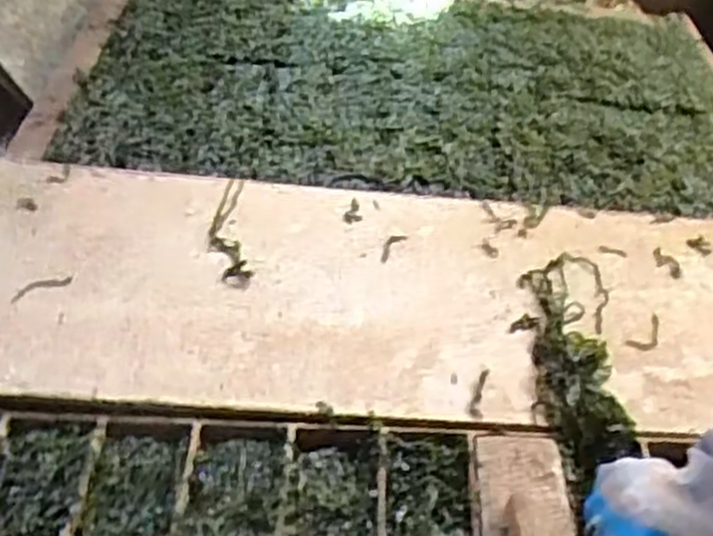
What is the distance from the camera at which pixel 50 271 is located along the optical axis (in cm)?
59.6

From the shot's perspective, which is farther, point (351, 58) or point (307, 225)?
point (351, 58)

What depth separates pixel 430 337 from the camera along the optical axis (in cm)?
58.5

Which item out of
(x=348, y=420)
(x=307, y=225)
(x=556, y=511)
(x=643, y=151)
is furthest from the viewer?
(x=643, y=151)

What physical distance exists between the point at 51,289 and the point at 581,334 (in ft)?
1.287

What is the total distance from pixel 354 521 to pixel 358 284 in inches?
7.43

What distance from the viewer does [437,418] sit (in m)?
0.534

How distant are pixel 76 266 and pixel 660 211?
51.3 centimetres

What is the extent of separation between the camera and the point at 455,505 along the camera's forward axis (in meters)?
0.498

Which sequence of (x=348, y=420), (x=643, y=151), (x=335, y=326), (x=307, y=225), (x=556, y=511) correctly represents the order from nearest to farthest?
(x=556, y=511) → (x=348, y=420) → (x=335, y=326) → (x=307, y=225) → (x=643, y=151)

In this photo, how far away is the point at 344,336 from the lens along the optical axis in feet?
1.900

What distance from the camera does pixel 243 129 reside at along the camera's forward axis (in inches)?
29.67

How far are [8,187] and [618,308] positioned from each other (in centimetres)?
50.6

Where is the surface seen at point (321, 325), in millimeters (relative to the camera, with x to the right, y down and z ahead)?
(-25, 41, 584)

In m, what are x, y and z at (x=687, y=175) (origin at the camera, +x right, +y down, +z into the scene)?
(0.341, -0.094, 0.766)

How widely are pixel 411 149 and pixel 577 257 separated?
0.662 feet

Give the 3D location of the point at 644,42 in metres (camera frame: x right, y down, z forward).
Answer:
(0.382, -0.299, 0.979)

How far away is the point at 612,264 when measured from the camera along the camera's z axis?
653 millimetres

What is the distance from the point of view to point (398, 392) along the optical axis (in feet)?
1.792

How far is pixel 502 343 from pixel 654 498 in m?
0.169

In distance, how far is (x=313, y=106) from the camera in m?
0.790

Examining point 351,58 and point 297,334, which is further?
point 351,58

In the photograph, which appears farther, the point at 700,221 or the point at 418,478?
the point at 700,221
